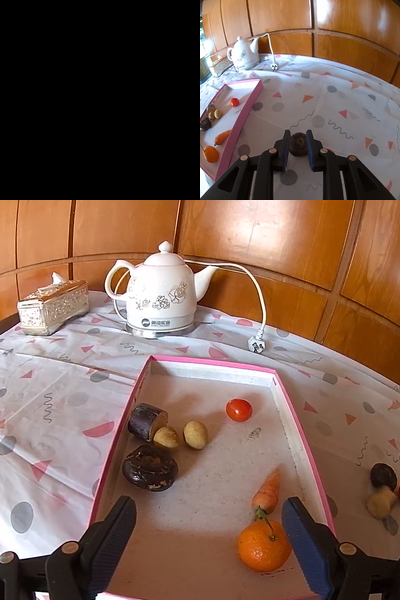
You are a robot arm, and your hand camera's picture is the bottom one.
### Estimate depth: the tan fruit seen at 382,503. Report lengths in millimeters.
Estimated at 192 mm.

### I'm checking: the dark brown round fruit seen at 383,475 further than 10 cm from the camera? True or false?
True

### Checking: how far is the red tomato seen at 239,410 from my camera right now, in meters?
Close to 0.274 m.

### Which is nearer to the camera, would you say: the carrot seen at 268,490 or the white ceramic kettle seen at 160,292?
The closer one is the carrot.

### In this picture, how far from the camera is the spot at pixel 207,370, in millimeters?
Close to 349 mm.

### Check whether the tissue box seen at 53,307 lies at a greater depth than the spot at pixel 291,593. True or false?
True

